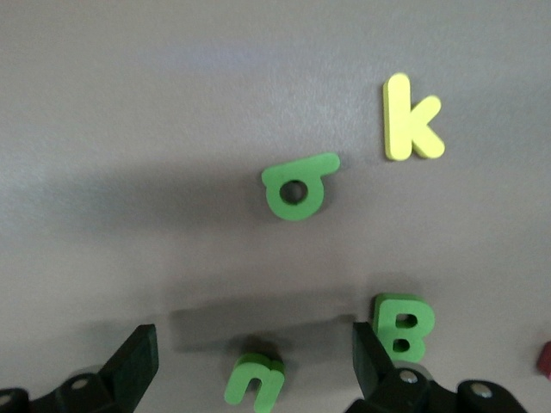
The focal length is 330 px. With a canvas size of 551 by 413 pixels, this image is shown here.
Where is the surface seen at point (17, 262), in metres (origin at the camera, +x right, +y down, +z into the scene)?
(-0.118, 0.025, 0.149)

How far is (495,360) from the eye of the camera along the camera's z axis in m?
0.155

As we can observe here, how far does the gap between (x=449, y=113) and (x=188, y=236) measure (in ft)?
0.405

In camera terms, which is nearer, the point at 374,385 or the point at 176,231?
the point at 374,385

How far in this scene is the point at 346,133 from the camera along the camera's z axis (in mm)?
140

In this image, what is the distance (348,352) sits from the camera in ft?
0.508

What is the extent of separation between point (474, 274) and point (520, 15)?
0.108 meters

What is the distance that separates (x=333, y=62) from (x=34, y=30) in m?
0.123

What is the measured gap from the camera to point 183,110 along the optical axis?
140 millimetres

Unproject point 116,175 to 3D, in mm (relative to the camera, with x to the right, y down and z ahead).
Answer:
(-70, -14, 144)

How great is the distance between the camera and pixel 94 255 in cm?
14.9

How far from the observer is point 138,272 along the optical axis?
0.150 meters

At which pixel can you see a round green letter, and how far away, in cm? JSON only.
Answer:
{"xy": [297, 188], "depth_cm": 14.4}

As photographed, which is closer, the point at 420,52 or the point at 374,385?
the point at 374,385

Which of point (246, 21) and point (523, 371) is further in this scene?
point (523, 371)

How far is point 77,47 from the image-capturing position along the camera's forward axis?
0.446ft

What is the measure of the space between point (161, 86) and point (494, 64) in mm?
138

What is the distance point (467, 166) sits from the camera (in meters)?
0.142
